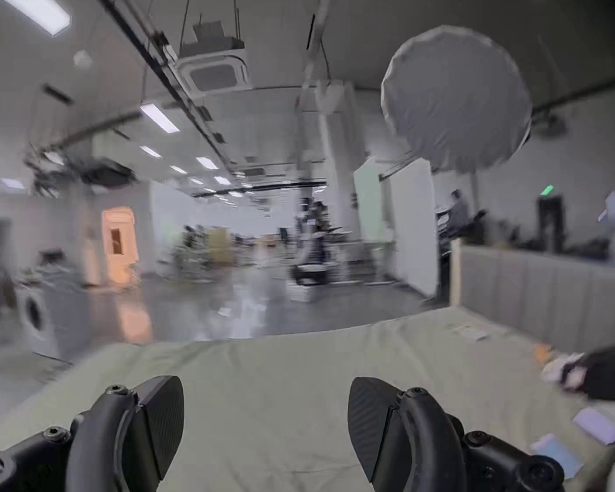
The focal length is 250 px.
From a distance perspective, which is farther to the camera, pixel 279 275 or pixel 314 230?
pixel 279 275

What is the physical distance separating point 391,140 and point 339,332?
7261mm

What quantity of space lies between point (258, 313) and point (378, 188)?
9.245ft

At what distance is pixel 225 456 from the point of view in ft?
1.292

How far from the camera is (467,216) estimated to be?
160.09 inches

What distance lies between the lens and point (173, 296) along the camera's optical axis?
4218 mm

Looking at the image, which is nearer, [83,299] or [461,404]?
[461,404]

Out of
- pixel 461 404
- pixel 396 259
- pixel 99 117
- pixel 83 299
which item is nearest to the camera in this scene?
pixel 461 404

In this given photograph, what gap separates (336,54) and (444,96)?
529.0cm

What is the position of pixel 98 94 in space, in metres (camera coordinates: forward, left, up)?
(3.934, 4.934, 4.031)

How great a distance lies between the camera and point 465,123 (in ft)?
3.543

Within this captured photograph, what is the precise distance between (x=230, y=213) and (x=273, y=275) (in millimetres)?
2951

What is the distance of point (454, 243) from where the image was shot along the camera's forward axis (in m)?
1.277

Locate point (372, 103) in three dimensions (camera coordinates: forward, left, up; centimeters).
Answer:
(676.0, -210.8, 434.1)

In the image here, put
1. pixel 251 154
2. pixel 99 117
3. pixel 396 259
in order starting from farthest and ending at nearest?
pixel 251 154 → pixel 99 117 → pixel 396 259

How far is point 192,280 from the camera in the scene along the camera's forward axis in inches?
225.76

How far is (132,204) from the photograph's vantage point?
5.956m

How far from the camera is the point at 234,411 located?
563mm

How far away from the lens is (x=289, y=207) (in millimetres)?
7680

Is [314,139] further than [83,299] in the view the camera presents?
Yes

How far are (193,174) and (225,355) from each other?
7602mm

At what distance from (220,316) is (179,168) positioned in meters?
6.149

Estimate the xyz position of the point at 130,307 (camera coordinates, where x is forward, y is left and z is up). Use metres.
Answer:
(3.483, 3.050, -1.045)
